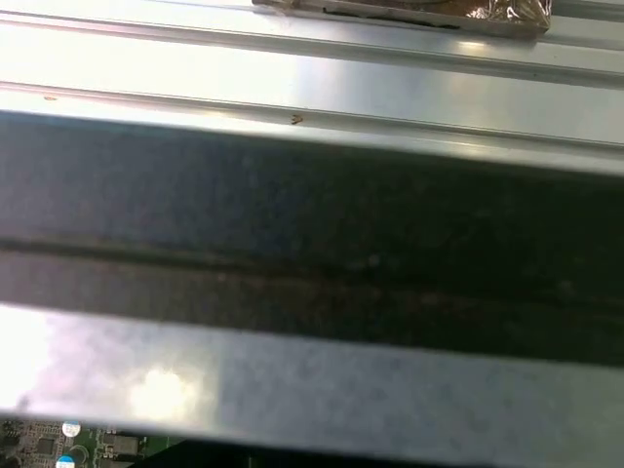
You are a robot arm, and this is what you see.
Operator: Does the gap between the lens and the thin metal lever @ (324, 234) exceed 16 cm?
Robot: This image doesn't seem to have a thin metal lever in it.
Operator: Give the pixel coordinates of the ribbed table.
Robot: (312, 68)
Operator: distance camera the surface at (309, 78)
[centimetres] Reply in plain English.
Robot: 20.9 cm, roughly.
